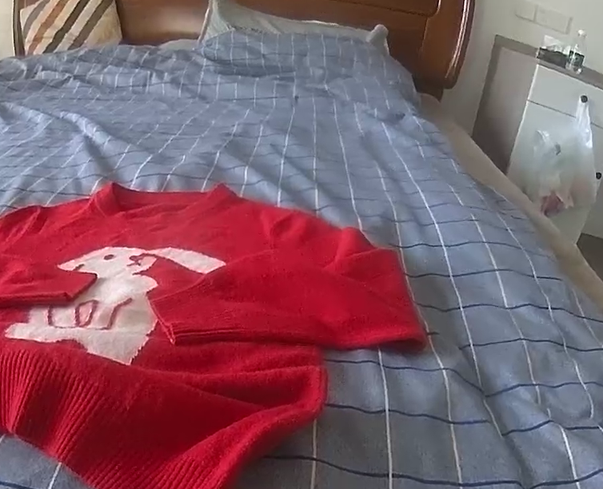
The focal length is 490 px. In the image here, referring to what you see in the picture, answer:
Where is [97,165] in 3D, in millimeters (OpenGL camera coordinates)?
(-284, 125, -658)

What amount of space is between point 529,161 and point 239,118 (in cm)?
115.1

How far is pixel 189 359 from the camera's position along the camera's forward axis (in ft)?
1.044

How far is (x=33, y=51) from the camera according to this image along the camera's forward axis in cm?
162.2

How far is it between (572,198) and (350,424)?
170.1 centimetres

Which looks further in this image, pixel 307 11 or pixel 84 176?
pixel 307 11

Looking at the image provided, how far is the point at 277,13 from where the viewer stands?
1.734m

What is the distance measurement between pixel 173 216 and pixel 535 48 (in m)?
1.918

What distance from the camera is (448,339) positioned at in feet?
1.306

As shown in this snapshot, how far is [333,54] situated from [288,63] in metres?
0.160

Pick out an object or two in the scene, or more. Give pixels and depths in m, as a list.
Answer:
- red sweater (134, 335): 0.336 m

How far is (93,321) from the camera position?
34.5 centimetres

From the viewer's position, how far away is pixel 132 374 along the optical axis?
0.853 feet

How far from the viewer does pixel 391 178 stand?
71.6 cm

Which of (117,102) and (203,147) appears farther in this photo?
(117,102)

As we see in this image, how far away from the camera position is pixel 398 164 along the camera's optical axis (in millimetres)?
791

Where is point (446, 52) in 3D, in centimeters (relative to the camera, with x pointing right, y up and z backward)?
(55.2, 78.5, -178.6)

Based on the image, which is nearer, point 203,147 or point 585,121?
point 203,147
